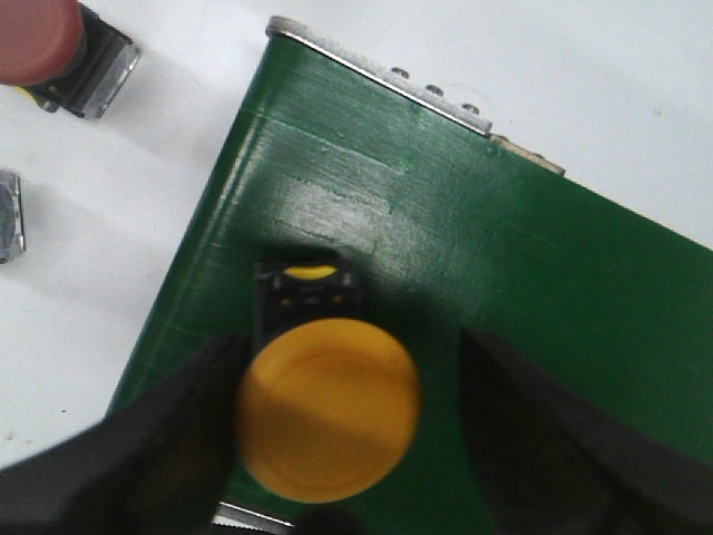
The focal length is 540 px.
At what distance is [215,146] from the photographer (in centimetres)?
24.3

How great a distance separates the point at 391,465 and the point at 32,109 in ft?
0.695

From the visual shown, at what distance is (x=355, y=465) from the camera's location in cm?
10.9

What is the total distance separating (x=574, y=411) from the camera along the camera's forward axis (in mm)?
85

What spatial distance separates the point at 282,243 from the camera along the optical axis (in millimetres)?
181

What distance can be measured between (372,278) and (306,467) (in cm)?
8.7

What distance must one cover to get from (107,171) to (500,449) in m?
0.203

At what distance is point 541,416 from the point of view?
0.086 meters

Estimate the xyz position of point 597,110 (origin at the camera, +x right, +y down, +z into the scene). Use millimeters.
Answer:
(118, -65, 270)

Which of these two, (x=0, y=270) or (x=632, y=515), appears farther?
(x=0, y=270)

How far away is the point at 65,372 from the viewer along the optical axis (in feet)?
0.797

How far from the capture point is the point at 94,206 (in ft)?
0.780

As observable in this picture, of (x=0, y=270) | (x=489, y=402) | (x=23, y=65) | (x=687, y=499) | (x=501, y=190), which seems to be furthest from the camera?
(x=0, y=270)

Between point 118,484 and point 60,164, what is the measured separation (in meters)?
0.203

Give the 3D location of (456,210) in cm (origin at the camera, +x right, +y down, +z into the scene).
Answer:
(3.4, -1.1, 18.9)

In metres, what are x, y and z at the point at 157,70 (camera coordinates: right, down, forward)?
(-0.086, -0.074, 0.236)

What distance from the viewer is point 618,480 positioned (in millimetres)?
67

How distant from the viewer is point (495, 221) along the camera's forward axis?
192 millimetres

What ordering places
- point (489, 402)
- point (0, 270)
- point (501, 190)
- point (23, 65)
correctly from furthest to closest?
point (0, 270) > point (501, 190) > point (23, 65) > point (489, 402)

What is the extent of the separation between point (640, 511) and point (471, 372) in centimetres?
5.4

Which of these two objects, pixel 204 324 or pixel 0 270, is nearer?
pixel 204 324

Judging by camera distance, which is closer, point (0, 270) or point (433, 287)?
point (433, 287)

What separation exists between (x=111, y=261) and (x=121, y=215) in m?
0.021
